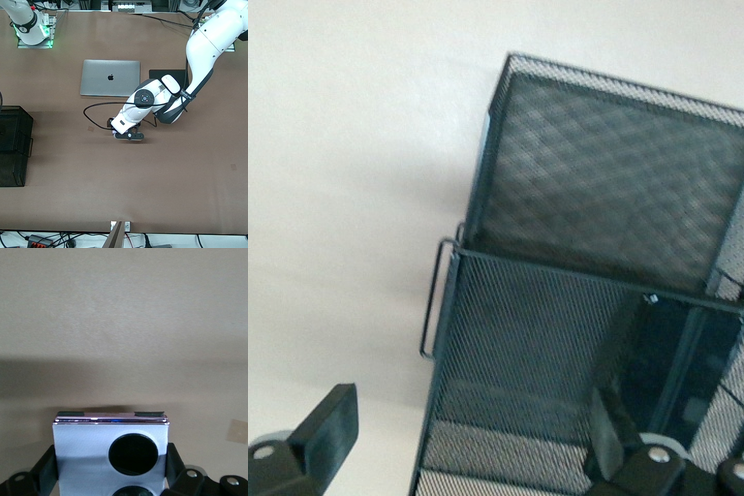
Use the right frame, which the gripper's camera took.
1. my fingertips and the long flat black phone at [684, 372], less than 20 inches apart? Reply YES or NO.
YES
